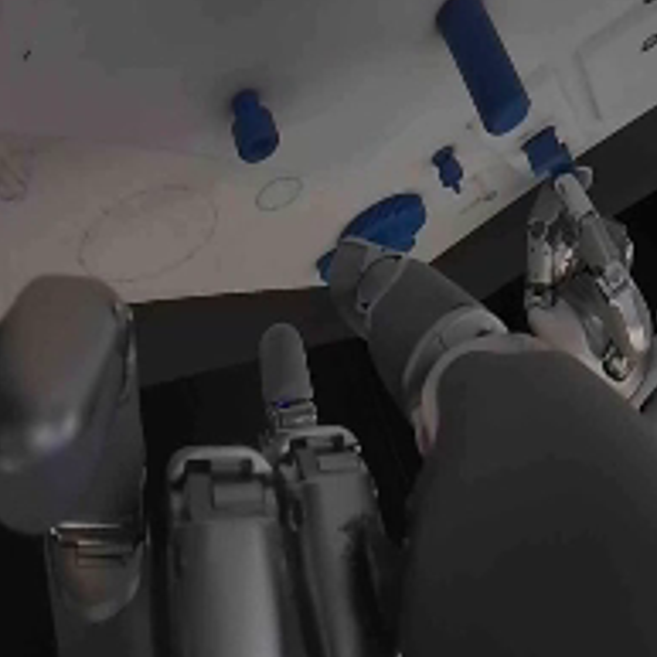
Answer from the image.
### What's the distance from my viewpoint to the spot at pixel (485, 100) in mm? Reply in plain English.
It's 127 mm away.

### Order the spot at pixel (83, 62) and the spot at pixel (454, 178) by distance to the camera: which is closest? Reply in plain English.
The spot at pixel (83, 62) is closer.

### Where along the depth axis is the spot at pixel (277, 49), counting from the camera in mm? Reply in plain English.
I'd say 124 mm.

### Say the depth of the spot at pixel (325, 236). In mm, please. Reply in plain English.
Depth: 280 mm.

### Tell which is farther away: the spot at pixel (631, 117) or the spot at pixel (83, 103). Reply in plain English.
The spot at pixel (631, 117).

